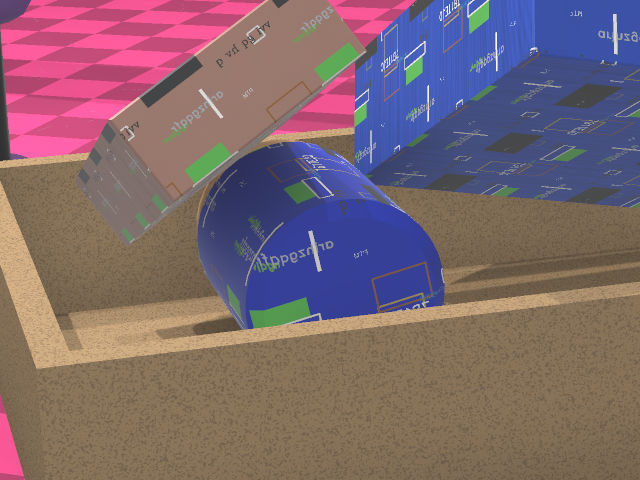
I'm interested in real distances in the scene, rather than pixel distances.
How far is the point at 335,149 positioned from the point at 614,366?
9.86 inches

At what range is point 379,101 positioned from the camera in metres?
0.81

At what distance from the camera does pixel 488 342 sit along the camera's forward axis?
0.63 metres

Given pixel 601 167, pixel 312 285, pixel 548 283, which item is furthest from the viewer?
pixel 548 283

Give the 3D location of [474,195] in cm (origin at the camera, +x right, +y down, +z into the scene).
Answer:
(7.4, -2.1, 88.8)

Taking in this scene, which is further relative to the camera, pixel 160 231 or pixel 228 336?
pixel 160 231

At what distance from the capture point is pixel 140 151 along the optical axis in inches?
24.91

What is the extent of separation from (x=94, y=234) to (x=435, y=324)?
10.34 inches

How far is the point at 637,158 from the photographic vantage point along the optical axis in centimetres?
78.9

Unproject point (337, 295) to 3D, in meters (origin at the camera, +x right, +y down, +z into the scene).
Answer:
(0.007, 0.022, 0.728)

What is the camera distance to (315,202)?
72.5 cm

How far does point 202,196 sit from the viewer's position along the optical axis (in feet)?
2.70

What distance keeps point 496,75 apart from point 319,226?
9.3 centimetres

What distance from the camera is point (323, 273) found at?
2.373ft

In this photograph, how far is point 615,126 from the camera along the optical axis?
74.1 cm

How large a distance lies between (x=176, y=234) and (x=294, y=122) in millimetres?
348

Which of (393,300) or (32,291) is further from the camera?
(393,300)

